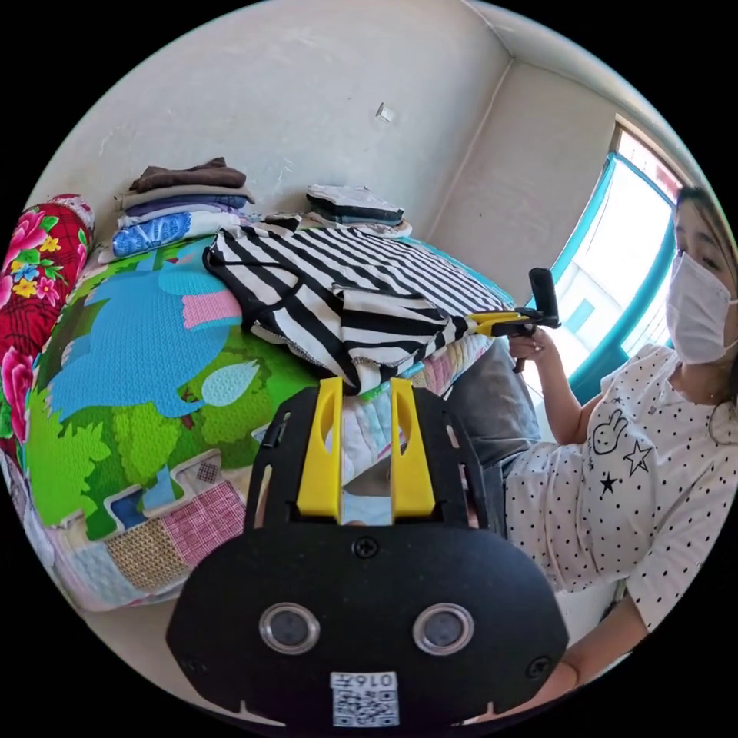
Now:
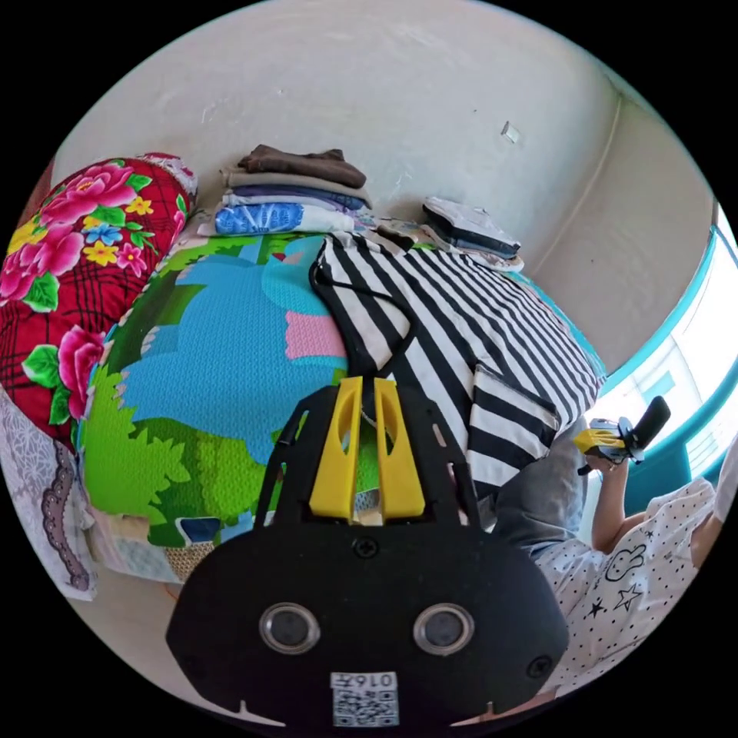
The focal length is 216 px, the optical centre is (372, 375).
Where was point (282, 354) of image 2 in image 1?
[181, 326]
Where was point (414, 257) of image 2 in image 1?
[302, 236]
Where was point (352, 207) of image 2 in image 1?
[236, 205]
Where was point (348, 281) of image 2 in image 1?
[239, 260]
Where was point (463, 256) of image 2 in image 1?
[351, 230]
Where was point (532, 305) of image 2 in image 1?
[424, 257]
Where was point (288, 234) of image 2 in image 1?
[179, 242]
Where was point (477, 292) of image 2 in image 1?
[365, 252]
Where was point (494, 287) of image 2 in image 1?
[383, 247]
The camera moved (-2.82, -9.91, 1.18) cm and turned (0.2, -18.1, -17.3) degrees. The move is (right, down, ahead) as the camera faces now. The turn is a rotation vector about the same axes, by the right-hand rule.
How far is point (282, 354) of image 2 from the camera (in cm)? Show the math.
Same point in image 1: (181, 326)
Lens distortion: too large to triangulate
Depth ~ 27.3 cm
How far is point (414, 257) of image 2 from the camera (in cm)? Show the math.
Same point in image 1: (302, 236)
Lens distortion: too large to triangulate
Depth ~ 59.4 cm
